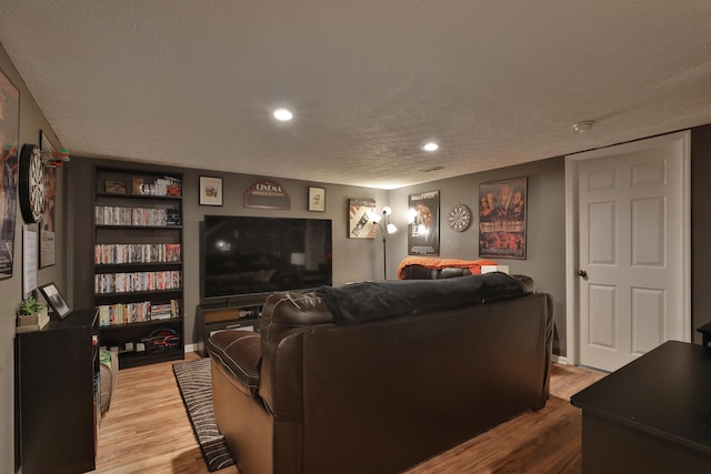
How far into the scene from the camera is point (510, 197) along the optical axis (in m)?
4.25

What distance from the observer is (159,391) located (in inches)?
124

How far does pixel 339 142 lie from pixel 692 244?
3.05m

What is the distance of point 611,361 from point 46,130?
517cm

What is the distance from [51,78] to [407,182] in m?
4.25

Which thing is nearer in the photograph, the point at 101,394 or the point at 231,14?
the point at 231,14

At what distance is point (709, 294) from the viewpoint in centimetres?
286

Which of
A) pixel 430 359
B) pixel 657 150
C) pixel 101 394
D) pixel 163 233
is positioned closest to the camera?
pixel 430 359

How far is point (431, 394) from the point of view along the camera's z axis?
194 cm

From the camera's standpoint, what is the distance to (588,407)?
1.07m

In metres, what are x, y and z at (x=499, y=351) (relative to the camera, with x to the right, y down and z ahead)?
(0.91, 0.72, 2.28)

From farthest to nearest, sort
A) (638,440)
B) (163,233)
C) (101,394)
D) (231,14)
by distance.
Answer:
1. (163,233)
2. (101,394)
3. (231,14)
4. (638,440)

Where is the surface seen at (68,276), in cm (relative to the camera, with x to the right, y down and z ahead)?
(-298, 41, 375)

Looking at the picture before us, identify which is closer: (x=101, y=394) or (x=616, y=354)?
(x=101, y=394)

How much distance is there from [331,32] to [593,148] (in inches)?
122

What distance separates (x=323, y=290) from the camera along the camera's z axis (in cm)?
173

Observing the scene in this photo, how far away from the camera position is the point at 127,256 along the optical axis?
3.91 m

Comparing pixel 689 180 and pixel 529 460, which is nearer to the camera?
pixel 529 460

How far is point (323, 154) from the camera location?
12.0 ft

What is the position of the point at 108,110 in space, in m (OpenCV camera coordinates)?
(-1.66, -0.85, 2.42)

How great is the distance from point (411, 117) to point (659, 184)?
236 cm

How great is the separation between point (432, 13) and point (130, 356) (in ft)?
14.0

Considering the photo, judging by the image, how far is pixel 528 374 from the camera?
2.54 meters
